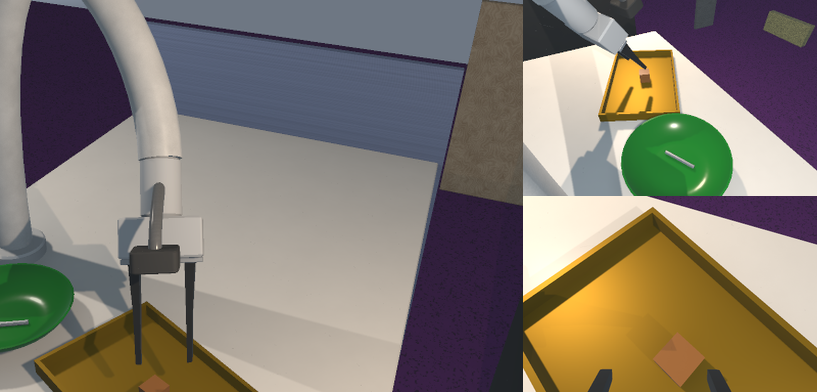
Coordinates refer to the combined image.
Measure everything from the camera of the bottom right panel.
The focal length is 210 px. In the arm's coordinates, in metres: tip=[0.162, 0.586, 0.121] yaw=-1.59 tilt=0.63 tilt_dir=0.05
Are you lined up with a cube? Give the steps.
Cube: at (678, 359)
Going straight down, the gripper lands at: (662, 376)
Error right in the image ≈ 0.012 m
Error up in the image ≈ 0.010 m
Image right, in the arm's axes = (cos(yaw), sin(yaw)) = (cos(-1.59), sin(-1.59)) = (-0.019, -1.000)
Image up, in the arm's axes = (-sin(yaw), cos(yaw)) = (1.000, -0.019)
Move = error right × image right + error up × image up = 0.012 × (-0.019, -1.000) + 0.010 × (1.000, -0.019) = (0.010, -0.012) m
Target = tip + move = (0.162, 0.586) + (0.010, -0.012) = (0.172, 0.574) m
Distance to move = √(0.010² + (-0.012)²) = 0.016 m
Lined up (within 0.02 m)? 0.016 < 0.02, so yes
